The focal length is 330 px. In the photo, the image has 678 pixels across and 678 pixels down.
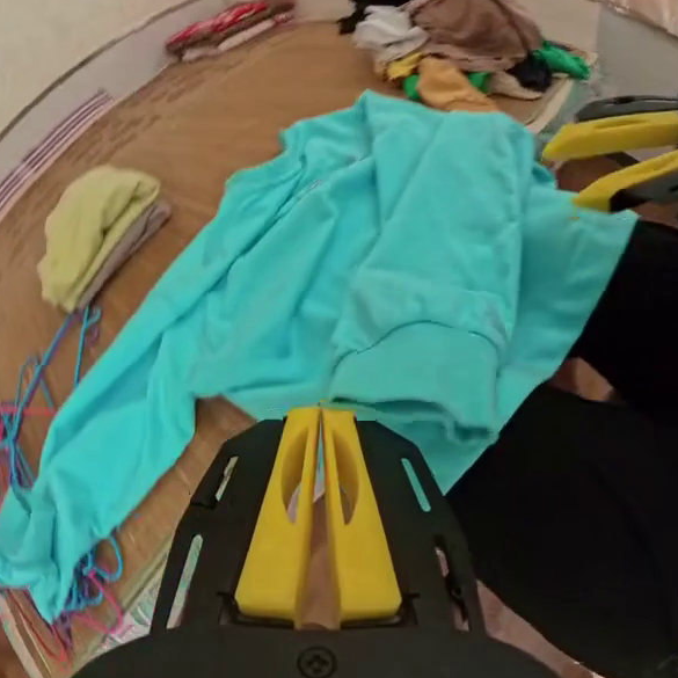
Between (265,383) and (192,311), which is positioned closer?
(265,383)

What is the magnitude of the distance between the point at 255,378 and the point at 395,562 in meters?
0.24

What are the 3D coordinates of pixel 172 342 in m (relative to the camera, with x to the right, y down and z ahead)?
(-0.183, -0.002, 0.335)

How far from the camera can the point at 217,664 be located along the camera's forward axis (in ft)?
0.11

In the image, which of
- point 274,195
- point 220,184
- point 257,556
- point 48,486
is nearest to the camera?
point 257,556

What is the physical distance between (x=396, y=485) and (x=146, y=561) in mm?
332

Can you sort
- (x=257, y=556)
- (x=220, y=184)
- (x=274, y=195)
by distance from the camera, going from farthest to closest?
1. (x=220, y=184)
2. (x=274, y=195)
3. (x=257, y=556)

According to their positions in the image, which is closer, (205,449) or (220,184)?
(205,449)

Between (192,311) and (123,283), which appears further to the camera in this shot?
(123,283)

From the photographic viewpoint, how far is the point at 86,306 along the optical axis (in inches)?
17.31

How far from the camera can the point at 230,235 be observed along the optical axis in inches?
15.17

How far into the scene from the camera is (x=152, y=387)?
0.990 ft

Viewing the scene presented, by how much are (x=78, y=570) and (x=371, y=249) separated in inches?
19.38

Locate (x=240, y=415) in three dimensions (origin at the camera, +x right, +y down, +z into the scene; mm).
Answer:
(-96, 71, 300)

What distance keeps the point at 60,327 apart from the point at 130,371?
0.29 m

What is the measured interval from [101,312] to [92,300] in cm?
4.9

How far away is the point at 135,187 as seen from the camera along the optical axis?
43.2 centimetres

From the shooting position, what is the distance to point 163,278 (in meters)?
0.38

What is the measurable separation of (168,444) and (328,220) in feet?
0.96

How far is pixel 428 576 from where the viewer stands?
57mm

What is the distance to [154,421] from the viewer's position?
0.29 meters

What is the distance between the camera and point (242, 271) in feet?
1.17

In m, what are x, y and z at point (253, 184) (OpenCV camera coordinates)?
(-0.104, -0.198, 0.390)
